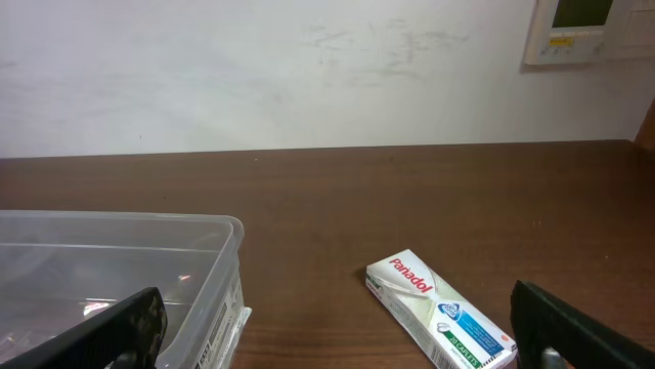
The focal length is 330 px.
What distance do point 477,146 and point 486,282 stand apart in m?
0.355

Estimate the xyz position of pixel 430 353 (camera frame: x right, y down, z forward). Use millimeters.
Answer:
(81, 130, 252)

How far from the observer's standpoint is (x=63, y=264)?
29.7 cm

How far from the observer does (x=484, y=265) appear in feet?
1.129

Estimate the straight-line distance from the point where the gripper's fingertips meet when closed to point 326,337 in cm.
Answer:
20.6

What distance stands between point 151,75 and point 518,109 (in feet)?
2.115

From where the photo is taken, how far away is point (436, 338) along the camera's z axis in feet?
0.793

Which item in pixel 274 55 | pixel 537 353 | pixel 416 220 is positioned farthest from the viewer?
pixel 274 55

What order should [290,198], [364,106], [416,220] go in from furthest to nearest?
[364,106]
[290,198]
[416,220]

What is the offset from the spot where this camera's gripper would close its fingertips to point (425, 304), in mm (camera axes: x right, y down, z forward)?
(81, 63, 171)

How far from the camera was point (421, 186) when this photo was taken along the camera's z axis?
491mm

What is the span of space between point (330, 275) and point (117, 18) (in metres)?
0.522

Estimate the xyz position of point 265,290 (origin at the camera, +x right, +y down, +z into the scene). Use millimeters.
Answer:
(-58, 105, 326)

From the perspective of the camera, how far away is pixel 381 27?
1.722ft

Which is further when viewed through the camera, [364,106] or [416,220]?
[364,106]

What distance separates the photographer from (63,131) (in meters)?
0.621

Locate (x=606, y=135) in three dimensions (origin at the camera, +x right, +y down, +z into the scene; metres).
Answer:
(0.524, -0.088, 0.611)

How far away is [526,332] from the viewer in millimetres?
79

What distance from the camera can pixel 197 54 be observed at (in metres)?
0.549

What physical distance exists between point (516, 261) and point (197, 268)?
0.317 m

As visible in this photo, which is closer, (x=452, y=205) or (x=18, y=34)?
(x=452, y=205)

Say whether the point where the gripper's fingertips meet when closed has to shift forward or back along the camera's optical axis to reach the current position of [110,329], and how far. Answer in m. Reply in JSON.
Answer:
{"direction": "back", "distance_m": 0.024}

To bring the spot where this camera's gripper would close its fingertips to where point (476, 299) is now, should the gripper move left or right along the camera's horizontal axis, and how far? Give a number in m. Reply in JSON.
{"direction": "right", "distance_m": 0.141}

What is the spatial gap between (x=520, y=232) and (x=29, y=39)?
78.9cm

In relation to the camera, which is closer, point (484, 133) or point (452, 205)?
point (452, 205)

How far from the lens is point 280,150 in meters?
0.627

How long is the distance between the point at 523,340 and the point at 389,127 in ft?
1.808
